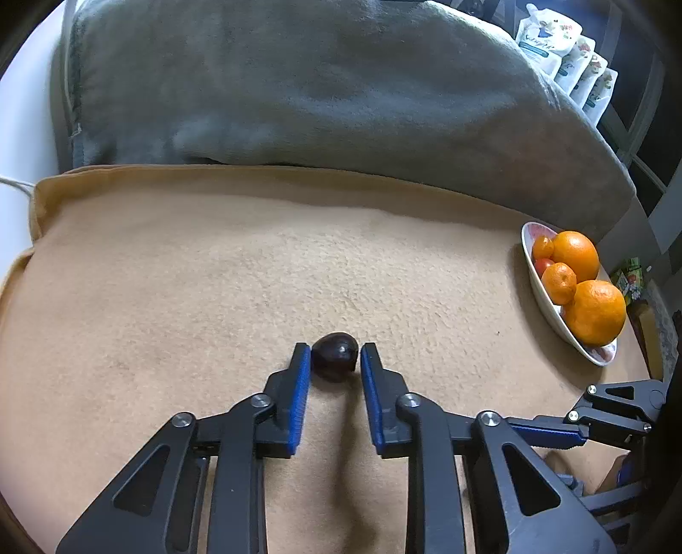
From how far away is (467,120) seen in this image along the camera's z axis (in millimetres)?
165

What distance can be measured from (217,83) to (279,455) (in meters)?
0.215

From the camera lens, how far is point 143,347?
103 millimetres

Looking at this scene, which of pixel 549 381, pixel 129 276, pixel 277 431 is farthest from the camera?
pixel 549 381

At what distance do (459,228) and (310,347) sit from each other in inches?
7.24

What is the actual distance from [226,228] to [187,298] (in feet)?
0.186

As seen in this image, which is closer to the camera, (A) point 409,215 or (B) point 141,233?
(B) point 141,233

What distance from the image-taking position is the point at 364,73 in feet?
0.462

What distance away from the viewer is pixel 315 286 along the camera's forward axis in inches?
6.02

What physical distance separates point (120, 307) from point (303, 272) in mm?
115

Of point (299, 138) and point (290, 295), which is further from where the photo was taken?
point (299, 138)

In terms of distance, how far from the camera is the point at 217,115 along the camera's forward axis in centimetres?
15.4

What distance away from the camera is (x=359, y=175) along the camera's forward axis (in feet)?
0.684

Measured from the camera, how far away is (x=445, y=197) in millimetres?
228

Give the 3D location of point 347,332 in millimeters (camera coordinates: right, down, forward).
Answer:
(3, 30, 140)

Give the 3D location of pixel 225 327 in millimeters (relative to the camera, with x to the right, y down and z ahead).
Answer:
(-59, 26, 124)

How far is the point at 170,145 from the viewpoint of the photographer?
161 millimetres

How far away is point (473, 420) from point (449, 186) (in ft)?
0.692

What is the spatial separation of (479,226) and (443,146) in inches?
3.82

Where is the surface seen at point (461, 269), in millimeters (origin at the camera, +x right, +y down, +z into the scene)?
(96, -6, 194)

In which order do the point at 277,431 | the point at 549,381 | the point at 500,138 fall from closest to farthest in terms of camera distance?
the point at 277,431
the point at 549,381
the point at 500,138

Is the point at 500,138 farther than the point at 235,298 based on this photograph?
Yes

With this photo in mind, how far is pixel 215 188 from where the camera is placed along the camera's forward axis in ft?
0.583
